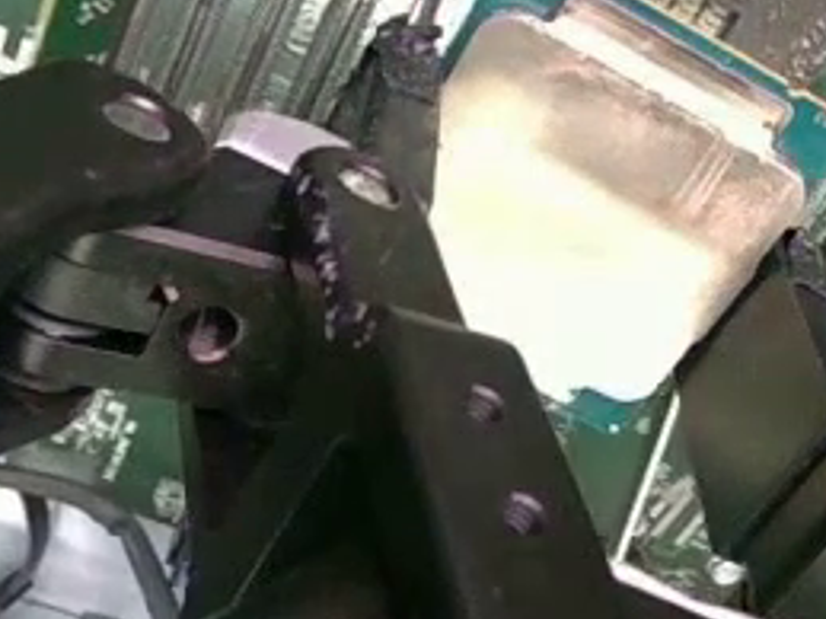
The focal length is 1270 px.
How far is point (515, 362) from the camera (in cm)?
9.4
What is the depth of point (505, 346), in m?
0.10
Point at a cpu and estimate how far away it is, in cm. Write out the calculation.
Position in the image: (610, 170)
Opposite edges: (437, 99), (743, 283)
Span in pixels = √((743 − 437)² + (283 − 99)²) = 357 px
Real span ≈ 4.2 cm
Distance from the camera = focal length × real span / span in pixels = 1270 × 4.2 / 357 = 14.9 cm
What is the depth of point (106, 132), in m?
0.10
